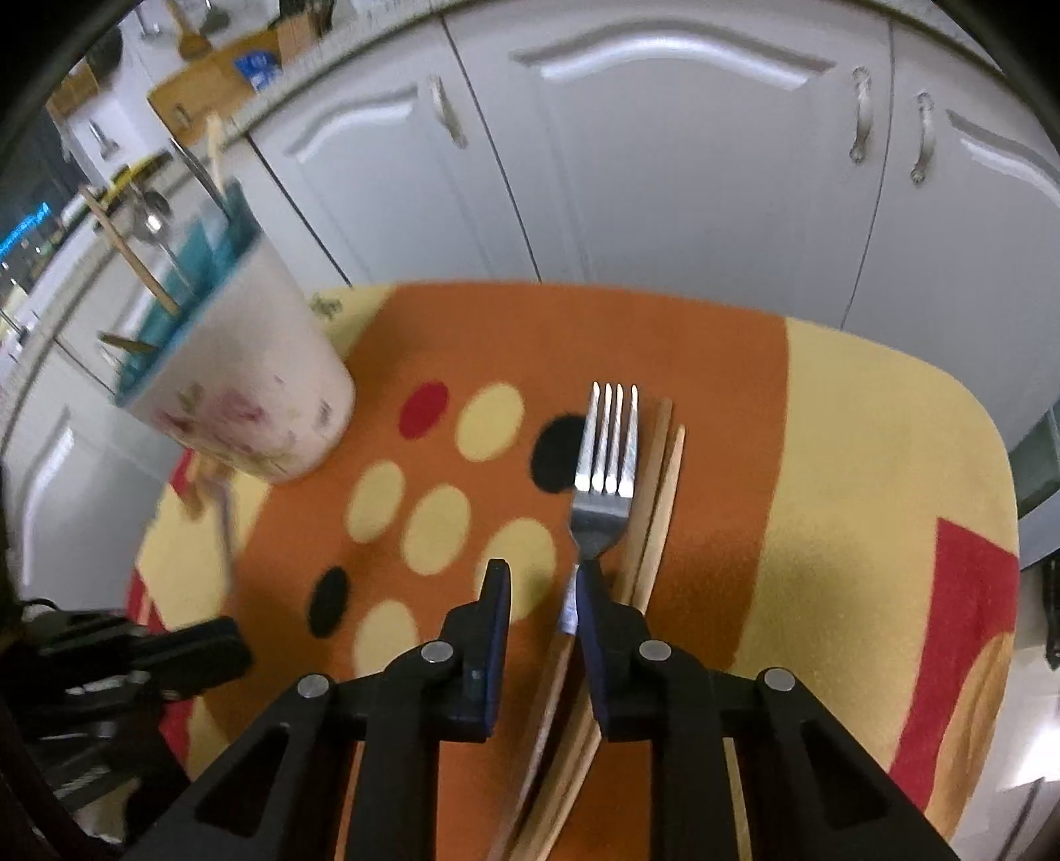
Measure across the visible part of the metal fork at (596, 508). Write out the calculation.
Real size ≈ 2.2 cm
Edges: (572, 506), (629, 513)
Size in pixels = √((629 - 572)² + (513 - 506)²) = 57 px
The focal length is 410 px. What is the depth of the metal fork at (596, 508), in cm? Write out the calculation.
Depth = focal length · real size / size in pixels = 410 · 2.2 / 57 = 15.8 cm
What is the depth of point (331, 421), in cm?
20.6
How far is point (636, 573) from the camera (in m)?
0.139
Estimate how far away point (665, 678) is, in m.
0.071
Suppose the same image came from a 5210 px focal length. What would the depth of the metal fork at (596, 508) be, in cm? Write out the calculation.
Depth = focal length · real size / size in pixels = 5210 · 2.2 / 57 = 201.1 cm
